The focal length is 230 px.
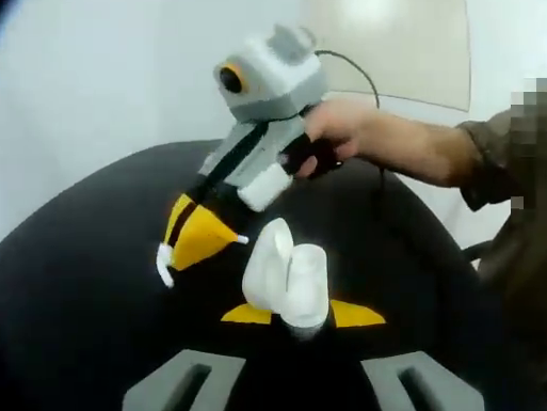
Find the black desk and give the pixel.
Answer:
(84, 297)

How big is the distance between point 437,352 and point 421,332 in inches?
0.65

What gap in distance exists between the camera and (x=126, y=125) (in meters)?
0.565

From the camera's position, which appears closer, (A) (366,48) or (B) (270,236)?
(B) (270,236)

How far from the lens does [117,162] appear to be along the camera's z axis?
0.525 m

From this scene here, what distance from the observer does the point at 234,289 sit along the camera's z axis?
0.439 feet

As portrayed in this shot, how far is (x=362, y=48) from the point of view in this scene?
0.492 m

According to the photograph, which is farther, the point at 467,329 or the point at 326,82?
the point at 326,82

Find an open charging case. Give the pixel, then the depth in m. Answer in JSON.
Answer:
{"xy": [289, 278], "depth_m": 0.100}

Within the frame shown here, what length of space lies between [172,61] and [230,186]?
0.721 meters

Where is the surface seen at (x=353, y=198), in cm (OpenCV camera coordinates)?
(9.2, -0.8, 25.0)

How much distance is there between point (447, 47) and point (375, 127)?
0.628 meters

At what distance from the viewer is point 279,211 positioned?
22.5 centimetres

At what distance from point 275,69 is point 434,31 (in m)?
0.702

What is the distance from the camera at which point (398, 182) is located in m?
0.295

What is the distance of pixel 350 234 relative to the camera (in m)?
0.183

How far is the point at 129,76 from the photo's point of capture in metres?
0.510

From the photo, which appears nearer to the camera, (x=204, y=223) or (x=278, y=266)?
(x=278, y=266)

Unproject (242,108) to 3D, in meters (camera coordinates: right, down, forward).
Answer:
(-0.026, -0.076, 0.166)
